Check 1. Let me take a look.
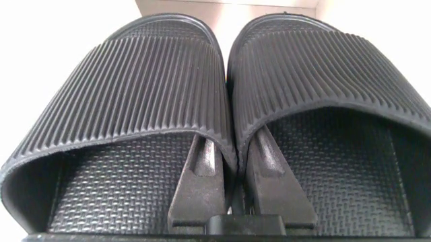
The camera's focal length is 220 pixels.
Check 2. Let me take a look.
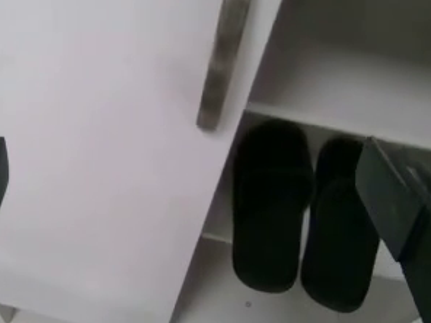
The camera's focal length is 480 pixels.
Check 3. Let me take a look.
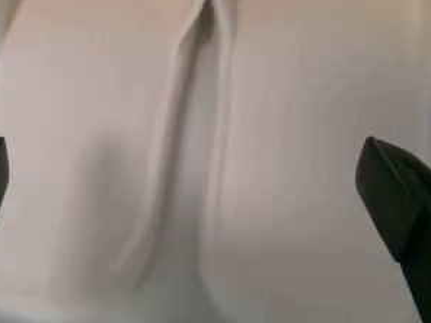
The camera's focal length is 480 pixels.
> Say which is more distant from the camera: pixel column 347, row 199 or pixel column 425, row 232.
pixel column 347, row 199
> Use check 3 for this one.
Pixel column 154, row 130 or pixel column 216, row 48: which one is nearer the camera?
pixel column 154, row 130
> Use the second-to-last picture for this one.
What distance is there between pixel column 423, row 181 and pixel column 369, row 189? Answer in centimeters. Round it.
around 2 cm
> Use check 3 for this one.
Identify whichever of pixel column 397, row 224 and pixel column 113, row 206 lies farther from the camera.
pixel column 113, row 206
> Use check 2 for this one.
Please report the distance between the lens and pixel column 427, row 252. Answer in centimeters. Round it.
around 10 cm
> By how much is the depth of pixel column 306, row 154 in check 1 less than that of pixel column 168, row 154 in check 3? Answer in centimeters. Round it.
9 cm
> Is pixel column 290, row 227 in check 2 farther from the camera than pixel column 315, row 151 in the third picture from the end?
yes
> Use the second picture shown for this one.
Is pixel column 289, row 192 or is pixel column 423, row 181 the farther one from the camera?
pixel column 289, row 192
